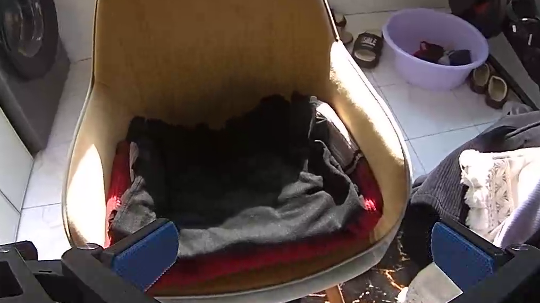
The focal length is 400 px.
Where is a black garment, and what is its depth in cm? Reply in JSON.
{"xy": [263, 178], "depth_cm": 64.8}
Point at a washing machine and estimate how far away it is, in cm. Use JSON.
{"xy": [0, 1], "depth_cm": 100.2}
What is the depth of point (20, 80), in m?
1.164
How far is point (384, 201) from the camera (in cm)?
59.4
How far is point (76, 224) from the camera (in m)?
0.477
